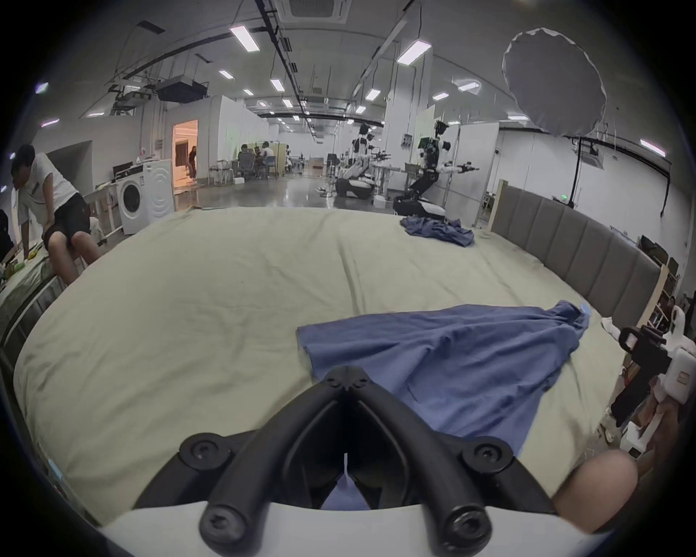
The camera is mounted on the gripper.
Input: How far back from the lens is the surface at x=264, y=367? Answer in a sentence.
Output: From where the picture was taken, the surface at x=264, y=367 is about 8.8 inches away.
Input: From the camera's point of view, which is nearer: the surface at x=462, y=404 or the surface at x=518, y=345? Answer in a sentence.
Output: Between the surface at x=462, y=404 and the surface at x=518, y=345, the lens is nearest to the surface at x=462, y=404.
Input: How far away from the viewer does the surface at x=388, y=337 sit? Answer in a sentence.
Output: In camera coordinates, the surface at x=388, y=337 has a depth of 10.7 inches.
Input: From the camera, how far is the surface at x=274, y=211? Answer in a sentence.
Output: The camera is separated from the surface at x=274, y=211 by 33.3 inches.
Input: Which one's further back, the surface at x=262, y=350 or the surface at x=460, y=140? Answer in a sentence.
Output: Between the surface at x=262, y=350 and the surface at x=460, y=140, the greater distance from the camera belongs to the surface at x=460, y=140.
